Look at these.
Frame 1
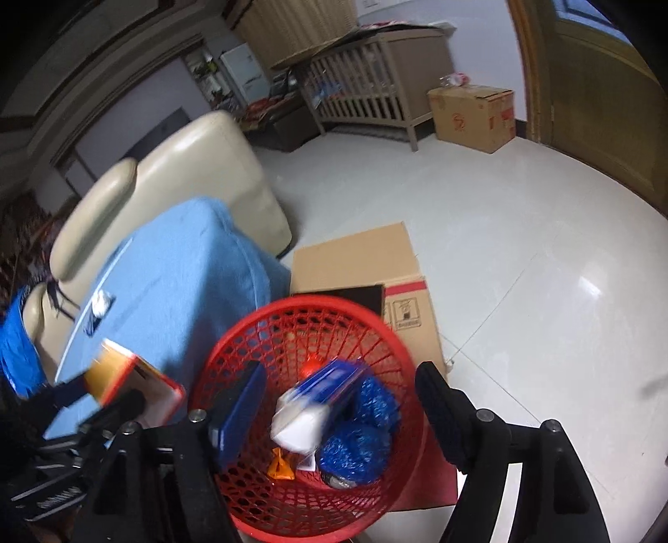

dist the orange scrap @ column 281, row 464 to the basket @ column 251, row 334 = 148 mm
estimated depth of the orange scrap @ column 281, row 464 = 223 mm
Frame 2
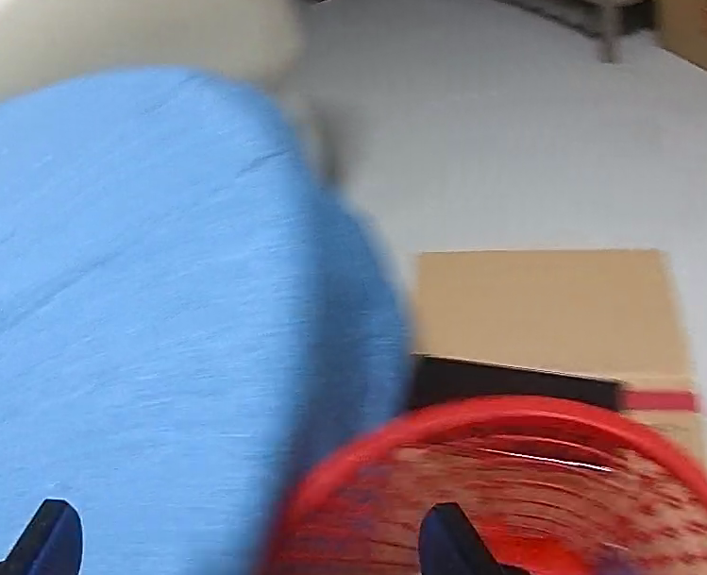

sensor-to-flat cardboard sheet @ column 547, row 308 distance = 434 mm
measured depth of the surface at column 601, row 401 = 377 mm
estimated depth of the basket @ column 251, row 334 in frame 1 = 274 mm
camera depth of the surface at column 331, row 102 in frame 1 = 1682 mm
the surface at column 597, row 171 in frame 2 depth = 1191 mm
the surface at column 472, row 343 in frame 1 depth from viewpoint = 676 mm
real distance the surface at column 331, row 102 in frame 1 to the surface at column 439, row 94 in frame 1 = 955 mm
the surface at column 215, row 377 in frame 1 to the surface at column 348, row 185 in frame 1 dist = 1405 mm
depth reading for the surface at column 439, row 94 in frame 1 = 1103 mm
